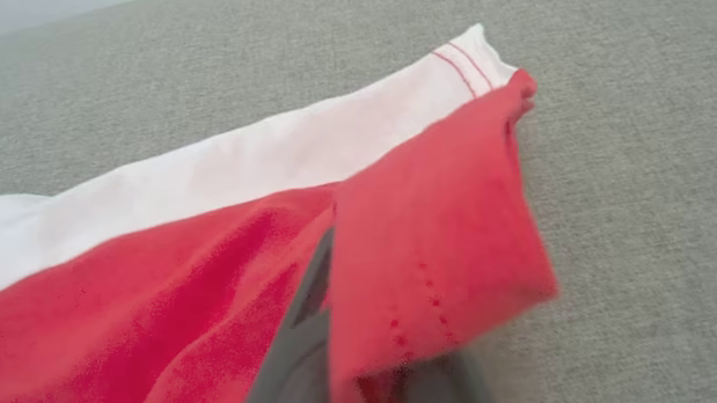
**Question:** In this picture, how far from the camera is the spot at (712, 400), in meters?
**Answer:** The camera is 0.126 m from the spot at (712, 400).

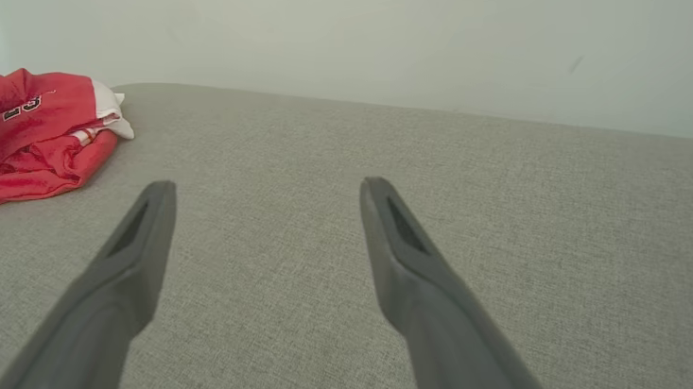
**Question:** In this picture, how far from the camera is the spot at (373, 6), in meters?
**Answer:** The camera is 0.569 m from the spot at (373, 6).

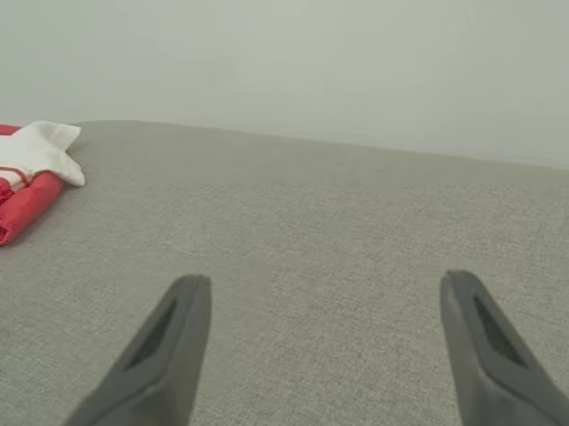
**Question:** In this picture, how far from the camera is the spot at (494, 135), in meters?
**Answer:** The camera is 0.565 m from the spot at (494, 135).

